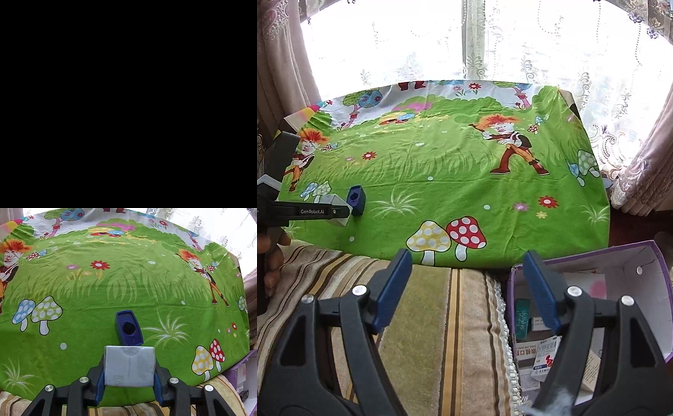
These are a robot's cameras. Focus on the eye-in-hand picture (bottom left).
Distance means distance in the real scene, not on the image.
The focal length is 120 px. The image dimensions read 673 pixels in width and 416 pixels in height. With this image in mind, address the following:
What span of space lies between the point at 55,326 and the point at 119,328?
0.10 metres

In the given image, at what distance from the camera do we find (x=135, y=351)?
92 mm

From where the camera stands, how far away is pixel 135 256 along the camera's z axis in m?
0.28

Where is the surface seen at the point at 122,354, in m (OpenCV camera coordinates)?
(-0.004, 0.033, 0.090)

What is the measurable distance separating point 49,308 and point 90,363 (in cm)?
10.8

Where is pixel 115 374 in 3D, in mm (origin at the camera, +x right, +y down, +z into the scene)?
(-10, 48, 84)

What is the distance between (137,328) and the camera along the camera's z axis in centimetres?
15.6

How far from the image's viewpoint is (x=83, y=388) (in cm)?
6.6

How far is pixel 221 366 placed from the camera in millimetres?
182

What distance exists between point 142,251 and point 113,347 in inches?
11.54

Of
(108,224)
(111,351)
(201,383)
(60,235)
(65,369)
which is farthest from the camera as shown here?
(108,224)

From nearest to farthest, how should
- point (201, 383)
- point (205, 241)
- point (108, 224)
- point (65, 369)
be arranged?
point (65, 369) < point (201, 383) < point (108, 224) < point (205, 241)

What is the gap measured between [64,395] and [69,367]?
0.260 feet

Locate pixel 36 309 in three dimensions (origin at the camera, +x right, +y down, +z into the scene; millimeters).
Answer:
(-152, -10, 157)

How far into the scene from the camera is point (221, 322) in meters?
0.24

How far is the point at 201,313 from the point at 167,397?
0.23 metres

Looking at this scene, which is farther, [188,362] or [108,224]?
[108,224]

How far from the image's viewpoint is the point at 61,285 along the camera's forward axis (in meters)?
0.19

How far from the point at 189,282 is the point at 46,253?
37.9cm

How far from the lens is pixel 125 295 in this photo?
0.685ft

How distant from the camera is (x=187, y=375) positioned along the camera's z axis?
0.526 feet

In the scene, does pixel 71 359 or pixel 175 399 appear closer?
pixel 175 399
